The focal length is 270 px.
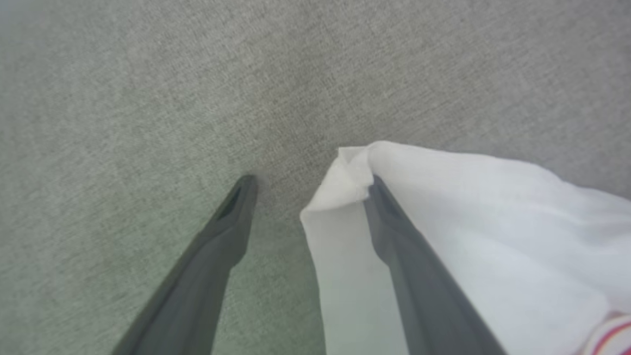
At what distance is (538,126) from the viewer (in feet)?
0.30

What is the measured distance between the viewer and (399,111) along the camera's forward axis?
0.301ft

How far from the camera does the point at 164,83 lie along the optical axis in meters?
0.09

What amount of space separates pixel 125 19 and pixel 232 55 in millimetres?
44

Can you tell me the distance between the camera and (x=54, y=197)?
0.317 ft

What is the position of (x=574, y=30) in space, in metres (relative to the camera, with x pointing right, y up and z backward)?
(0.094, 0.053, -0.087)

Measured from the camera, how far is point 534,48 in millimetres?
89

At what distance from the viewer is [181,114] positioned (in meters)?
0.09

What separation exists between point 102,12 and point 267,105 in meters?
0.07

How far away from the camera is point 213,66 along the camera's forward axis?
9.1 cm

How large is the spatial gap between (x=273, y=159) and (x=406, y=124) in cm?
4.8

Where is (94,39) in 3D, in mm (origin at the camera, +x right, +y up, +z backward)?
(-82, 51, -93)

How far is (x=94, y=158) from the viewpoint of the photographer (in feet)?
0.31

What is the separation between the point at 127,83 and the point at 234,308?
90 mm

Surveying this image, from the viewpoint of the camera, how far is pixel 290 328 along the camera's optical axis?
98 mm

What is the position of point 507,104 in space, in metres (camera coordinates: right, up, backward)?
(0.069, 0.026, -0.091)

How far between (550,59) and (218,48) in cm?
11.8
